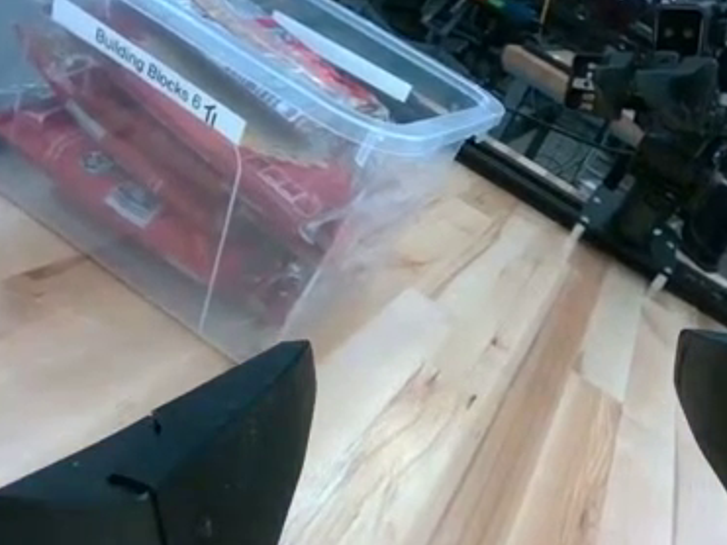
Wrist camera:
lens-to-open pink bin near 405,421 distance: Not visible
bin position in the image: 204,149
